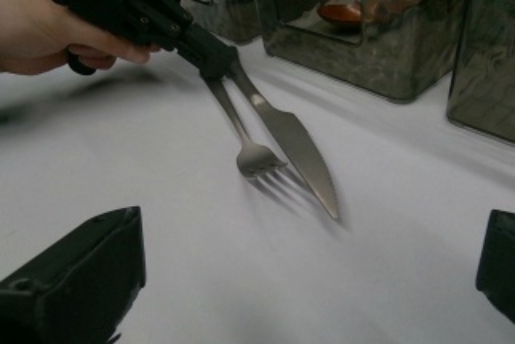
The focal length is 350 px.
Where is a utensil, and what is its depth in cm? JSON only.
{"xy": [288, 132], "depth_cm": 21.7}
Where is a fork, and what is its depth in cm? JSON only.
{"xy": [259, 162], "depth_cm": 20.5}
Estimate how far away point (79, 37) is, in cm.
25.4
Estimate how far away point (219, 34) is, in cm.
35.1
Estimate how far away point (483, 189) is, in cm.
16.3
